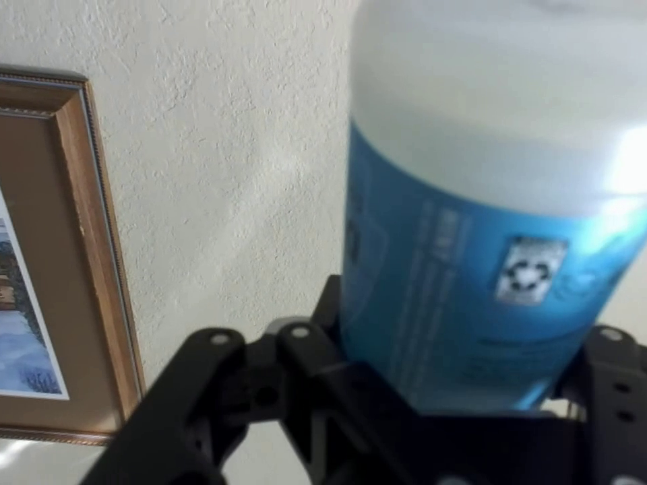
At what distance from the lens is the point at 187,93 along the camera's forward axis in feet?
1.454

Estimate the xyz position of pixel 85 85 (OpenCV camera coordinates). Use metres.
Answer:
(-0.206, -0.136, 0.433)

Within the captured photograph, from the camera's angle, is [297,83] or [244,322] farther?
[244,322]

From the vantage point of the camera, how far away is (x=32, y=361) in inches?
25.44

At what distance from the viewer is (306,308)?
59.1cm

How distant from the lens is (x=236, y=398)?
11.5cm

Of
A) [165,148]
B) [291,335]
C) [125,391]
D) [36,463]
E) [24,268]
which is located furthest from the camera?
[36,463]

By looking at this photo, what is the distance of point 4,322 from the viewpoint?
1.989ft

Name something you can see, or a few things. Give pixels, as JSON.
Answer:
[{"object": "bottle", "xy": [486, 270]}]

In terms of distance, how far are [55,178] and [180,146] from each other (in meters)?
0.127

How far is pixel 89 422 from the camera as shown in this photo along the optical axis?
0.720m

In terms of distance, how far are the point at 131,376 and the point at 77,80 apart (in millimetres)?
391

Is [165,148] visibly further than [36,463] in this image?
No

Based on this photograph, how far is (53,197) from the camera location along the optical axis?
49.7cm

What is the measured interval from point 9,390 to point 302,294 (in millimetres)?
444

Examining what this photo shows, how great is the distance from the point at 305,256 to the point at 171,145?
0.182m

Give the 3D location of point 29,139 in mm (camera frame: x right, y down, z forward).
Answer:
(-270, -95, 459)

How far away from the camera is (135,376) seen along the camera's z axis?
2.163 feet
